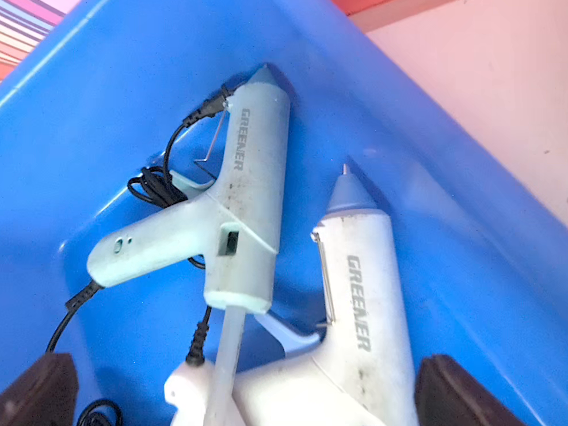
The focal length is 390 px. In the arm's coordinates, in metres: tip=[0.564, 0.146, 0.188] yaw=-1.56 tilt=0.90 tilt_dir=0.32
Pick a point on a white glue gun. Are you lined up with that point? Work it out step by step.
White glue gun: pixel (338, 392)
Where the gripper would land, going straight down: (341, 349)
Gap right in the image ≈ -0.004 m
Gap up in the image ≈ -0.019 m
Image right, in the arm's axes = (cos(yaw), sin(yaw)) = (cos(-1.56), sin(-1.56)) = (0.011, -1.000)
Image up, in the arm's axes = (-sin(yaw), cos(yaw)) = (1.000, 0.011)
Move = gap right * image right + gap up * image up = -0.004 * (0.011, -1.000) + (-0.019) * (1.000, 0.011) = (-0.019, 0.004) m
New position = tip + move = (0.564, 0.146) + (-0.019, 0.004) = (0.545, 0.150) m
Distance to move = sqrt((-0.019)^2 + 0.004^2) = 0.019 m
Lined up (within 0.02 m)? 0.019 < 0.02, so yes
